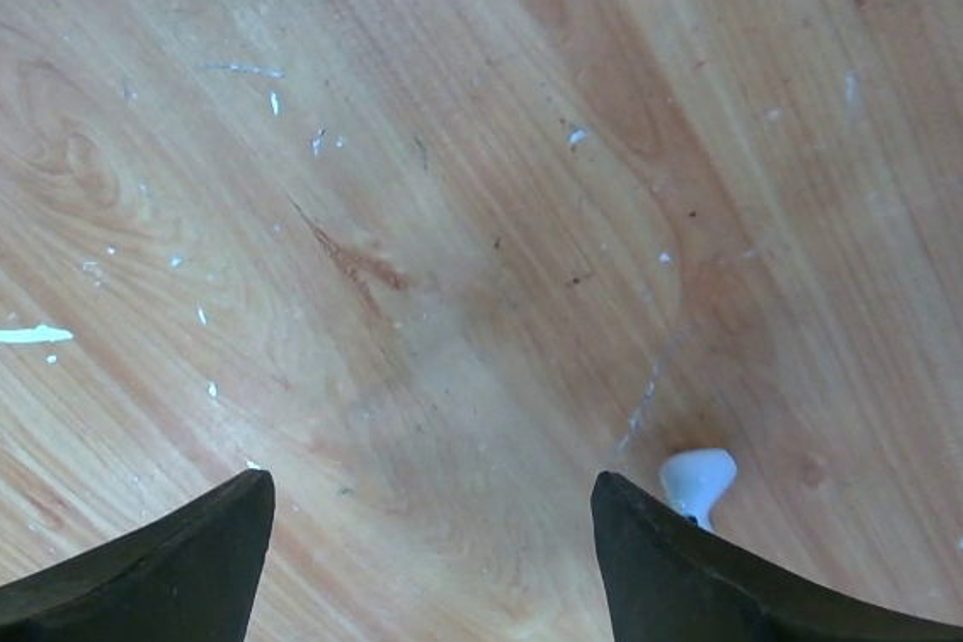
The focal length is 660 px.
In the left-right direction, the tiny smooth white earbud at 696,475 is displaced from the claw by 6.1 centimetres to the right.
